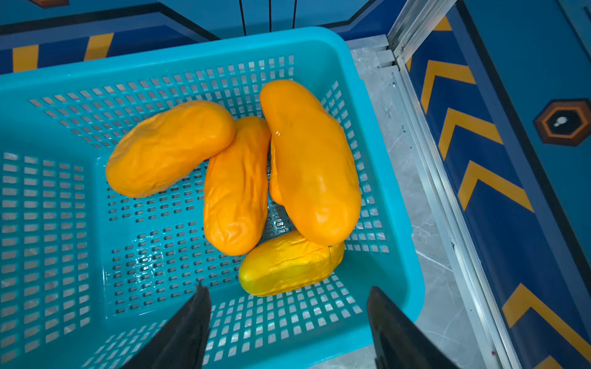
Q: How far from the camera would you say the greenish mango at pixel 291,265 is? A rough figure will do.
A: 207 mm.
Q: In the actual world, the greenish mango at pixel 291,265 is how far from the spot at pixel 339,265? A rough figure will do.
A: 55 mm.
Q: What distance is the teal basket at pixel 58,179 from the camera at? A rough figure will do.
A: 220 mm.
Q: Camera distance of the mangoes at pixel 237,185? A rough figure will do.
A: 210 mm.
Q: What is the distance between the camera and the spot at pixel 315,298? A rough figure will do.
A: 198 mm.
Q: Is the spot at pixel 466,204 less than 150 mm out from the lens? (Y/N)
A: N.
